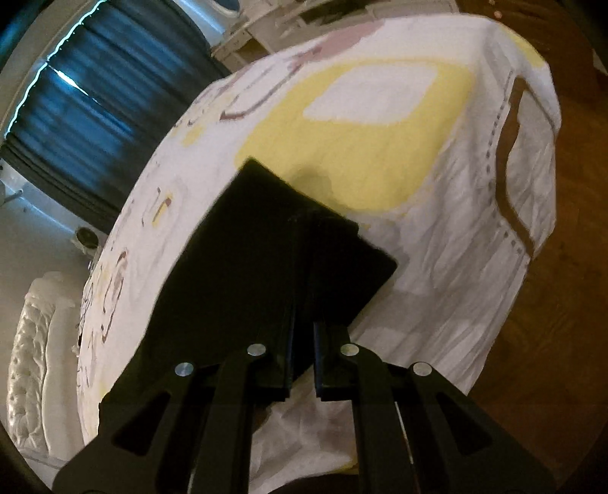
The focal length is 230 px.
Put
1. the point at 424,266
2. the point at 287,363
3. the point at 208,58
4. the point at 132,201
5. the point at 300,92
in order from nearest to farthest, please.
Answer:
the point at 287,363
the point at 424,266
the point at 300,92
the point at 132,201
the point at 208,58

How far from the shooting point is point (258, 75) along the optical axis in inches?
19.00

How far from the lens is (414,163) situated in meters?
0.13

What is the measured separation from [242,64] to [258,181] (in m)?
2.77

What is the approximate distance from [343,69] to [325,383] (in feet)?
1.08

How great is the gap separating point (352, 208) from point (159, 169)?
85.4 centimetres

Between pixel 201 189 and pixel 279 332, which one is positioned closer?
pixel 279 332

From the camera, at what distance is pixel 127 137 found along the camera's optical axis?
6.563 feet

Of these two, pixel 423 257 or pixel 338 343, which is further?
pixel 423 257

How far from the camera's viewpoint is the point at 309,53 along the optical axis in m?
0.36

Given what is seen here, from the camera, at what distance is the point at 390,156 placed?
0.14 m

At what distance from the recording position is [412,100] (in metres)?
0.15

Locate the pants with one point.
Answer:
[243, 258]

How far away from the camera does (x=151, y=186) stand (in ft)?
2.23

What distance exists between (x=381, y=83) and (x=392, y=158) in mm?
113

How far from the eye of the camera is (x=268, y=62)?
0.52 m

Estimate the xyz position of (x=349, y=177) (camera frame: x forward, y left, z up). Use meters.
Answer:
(0.154, -0.032, 0.047)

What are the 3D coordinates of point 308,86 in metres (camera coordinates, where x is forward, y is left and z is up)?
(0.265, -0.007, 0.216)
